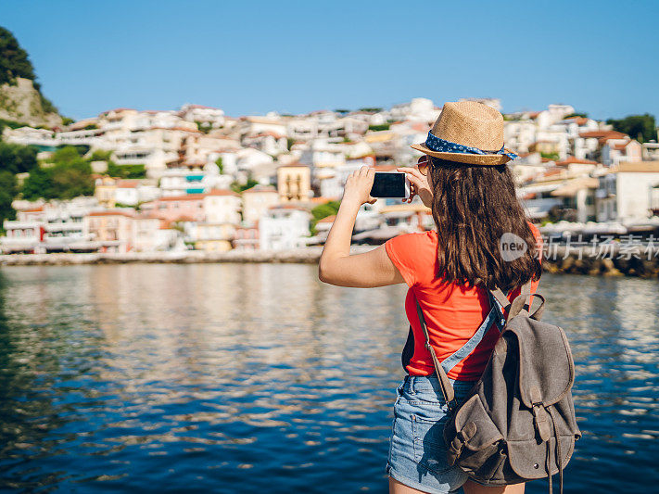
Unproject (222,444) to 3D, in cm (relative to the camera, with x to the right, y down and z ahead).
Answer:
(-120, 223, 685)

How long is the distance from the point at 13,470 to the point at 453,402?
593 cm

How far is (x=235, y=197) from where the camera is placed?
70281 millimetres

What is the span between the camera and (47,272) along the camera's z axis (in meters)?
52.7

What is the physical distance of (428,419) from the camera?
185cm

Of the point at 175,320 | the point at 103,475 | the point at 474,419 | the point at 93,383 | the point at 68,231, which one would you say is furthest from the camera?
the point at 68,231

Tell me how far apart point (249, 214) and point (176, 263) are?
1078 centimetres

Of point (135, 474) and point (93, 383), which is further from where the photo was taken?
point (93, 383)

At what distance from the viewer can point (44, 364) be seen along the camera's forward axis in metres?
12.0

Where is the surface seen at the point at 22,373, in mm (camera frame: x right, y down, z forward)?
(-5636, 2333, 11188)

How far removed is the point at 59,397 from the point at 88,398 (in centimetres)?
52

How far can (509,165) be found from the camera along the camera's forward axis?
1.91 metres

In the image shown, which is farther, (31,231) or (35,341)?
(31,231)

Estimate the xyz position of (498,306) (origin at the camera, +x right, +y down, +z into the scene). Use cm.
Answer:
(49, 17, 177)

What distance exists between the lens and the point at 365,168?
1.97 meters

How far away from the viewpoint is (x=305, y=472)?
19.7 feet

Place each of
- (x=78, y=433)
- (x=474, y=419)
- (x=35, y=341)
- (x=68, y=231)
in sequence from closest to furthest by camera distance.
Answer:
(x=474, y=419), (x=78, y=433), (x=35, y=341), (x=68, y=231)

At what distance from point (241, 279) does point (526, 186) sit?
31.2 m

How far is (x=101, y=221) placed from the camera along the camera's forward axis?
69095mm

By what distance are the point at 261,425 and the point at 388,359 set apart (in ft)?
14.9

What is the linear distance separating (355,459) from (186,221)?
219ft

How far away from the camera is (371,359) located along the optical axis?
11728 mm

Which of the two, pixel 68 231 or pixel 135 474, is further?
pixel 68 231
